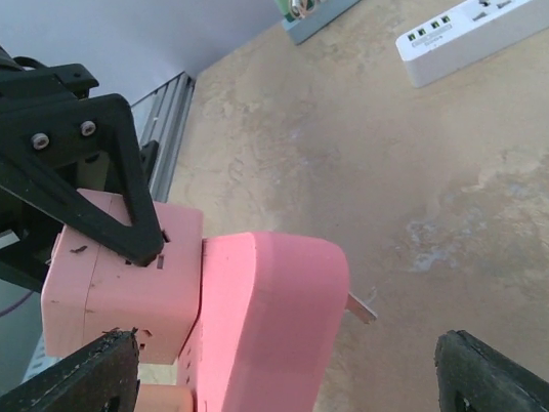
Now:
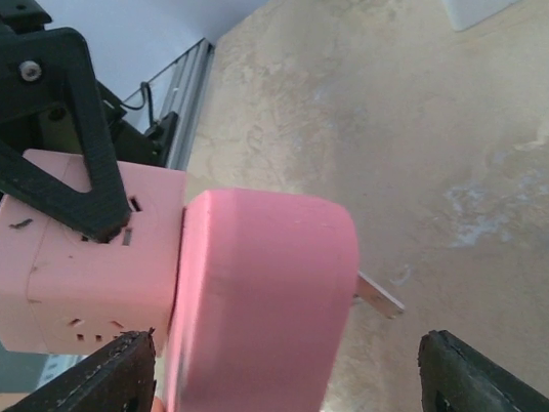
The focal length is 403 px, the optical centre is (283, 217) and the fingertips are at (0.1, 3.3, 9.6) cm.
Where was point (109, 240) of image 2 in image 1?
[147, 264]
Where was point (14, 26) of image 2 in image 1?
[73, 90]
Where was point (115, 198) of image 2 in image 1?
[152, 231]
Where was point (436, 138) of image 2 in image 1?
[398, 179]
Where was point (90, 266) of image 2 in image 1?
[133, 285]
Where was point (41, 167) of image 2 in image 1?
[96, 205]
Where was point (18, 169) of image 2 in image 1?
[80, 206]
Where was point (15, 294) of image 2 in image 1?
[77, 305]
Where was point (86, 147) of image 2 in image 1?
[129, 189]
